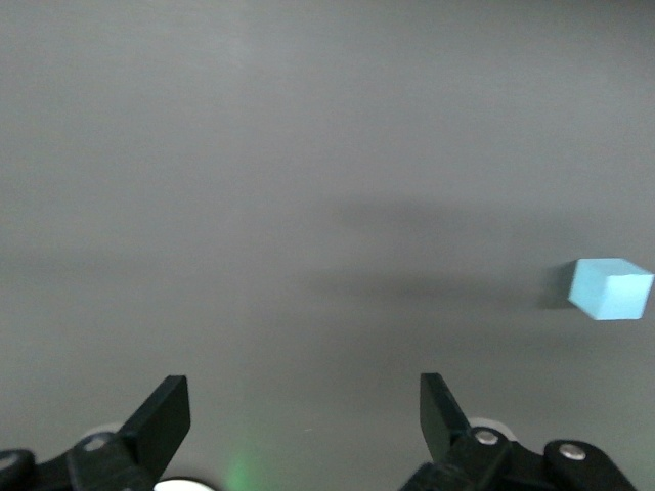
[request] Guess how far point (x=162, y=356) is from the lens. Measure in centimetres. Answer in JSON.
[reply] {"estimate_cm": 56.5}
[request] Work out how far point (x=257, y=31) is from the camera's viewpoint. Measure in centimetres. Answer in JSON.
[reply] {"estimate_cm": 42.9}
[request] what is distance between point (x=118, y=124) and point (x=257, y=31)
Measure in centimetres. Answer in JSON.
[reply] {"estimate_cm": 19.3}
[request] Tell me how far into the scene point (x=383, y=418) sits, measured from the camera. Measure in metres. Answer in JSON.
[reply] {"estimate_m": 0.612}
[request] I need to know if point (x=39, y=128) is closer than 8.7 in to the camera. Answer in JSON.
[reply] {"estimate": false}
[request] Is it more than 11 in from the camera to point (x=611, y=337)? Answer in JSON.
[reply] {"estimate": true}
